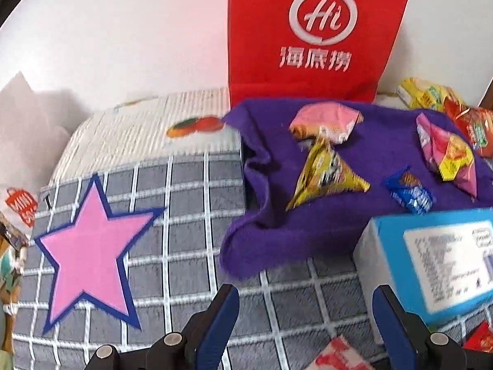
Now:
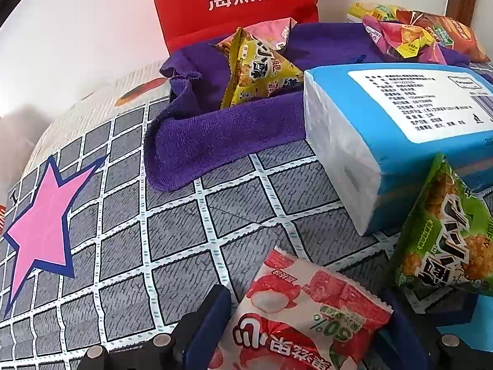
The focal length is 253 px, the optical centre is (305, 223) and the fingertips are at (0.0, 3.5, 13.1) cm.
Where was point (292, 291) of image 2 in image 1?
[343, 369]
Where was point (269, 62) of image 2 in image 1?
[337, 175]
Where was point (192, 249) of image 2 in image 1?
[260, 336]
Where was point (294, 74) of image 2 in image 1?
[352, 186]
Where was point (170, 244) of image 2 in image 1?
[241, 327]
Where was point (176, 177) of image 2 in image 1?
[246, 267]
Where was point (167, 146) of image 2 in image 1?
[243, 244]
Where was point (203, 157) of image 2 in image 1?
[272, 258]
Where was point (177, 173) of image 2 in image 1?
[246, 264]
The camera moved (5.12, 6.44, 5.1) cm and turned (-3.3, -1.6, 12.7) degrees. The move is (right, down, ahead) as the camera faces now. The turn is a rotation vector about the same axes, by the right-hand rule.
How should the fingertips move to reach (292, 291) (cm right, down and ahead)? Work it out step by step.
Match in image 1: (343, 369)
Lens distortion: too large to triangulate
Depth by eye ~ 10.0 cm
Right of the camera = (x - centre x) * depth / focal length = (292 - 305) * 10.0 / 253 = -0.5 cm
Down from the camera = (y - centre y) * depth / focal length = (291 - 223) * 10.0 / 253 = 2.7 cm
From the fingertips = (right, down, depth) - fingertips = (-0.5, 2.7, 10.0) - (0.0, 3.5, 13.1) = (-0.5, -0.8, -3.1) cm
Would the fingertips close on that exact spot? maybe
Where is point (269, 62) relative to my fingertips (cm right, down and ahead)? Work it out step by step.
Match in image 1: (337, 175)
Lens distortion: too large to triangulate
Depth by eye ~ 16.8 cm
Right of the camera ~ -2.8 cm
Down from the camera ~ -12.7 cm
From the fingertips = (right, down, depth) - fingertips = (-2.8, -12.7, 16.8) - (0.0, 3.5, 13.1) = (-2.8, -16.2, 3.7) cm
Would the fingertips close on that exact spot? no
